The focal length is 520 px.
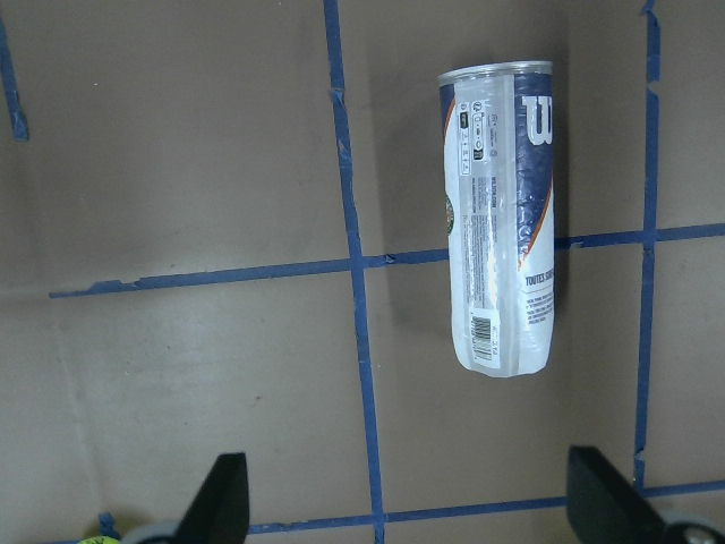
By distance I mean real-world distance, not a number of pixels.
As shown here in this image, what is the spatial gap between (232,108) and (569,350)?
33.6 centimetres

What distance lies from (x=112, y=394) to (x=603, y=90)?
0.466m

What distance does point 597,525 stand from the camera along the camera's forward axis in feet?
0.418

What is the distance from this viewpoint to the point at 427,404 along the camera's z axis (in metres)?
0.452

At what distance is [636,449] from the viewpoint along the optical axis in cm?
46.6

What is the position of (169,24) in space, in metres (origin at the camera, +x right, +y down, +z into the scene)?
(-0.145, -0.177, 0.379)

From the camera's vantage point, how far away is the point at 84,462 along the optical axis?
457mm

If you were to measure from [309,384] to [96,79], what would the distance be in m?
0.288

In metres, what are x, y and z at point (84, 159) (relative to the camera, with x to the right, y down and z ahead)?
(-0.218, -0.083, 0.399)

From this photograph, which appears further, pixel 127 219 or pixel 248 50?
pixel 127 219

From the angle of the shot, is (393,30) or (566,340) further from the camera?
(566,340)

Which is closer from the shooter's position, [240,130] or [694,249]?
[240,130]

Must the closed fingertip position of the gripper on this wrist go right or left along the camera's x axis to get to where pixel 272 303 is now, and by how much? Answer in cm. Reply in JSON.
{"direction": "left", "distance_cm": 9.0}

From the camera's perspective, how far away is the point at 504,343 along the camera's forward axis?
0.364 m

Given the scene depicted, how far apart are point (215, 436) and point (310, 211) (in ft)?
0.703

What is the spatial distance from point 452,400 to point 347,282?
0.455 feet

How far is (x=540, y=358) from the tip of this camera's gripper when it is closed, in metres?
0.240

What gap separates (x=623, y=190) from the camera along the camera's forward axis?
414mm

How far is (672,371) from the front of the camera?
0.449 metres

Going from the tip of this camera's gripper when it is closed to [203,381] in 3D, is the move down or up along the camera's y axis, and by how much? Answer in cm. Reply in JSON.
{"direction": "down", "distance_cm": 3.5}

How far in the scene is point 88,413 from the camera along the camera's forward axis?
44.7cm

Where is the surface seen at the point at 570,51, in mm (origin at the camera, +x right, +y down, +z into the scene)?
(150, -162, 390)

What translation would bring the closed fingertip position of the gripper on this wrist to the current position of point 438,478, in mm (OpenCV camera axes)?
(51, 128, 309)

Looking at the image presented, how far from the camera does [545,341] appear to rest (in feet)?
1.218

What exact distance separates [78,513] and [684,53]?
0.634 m
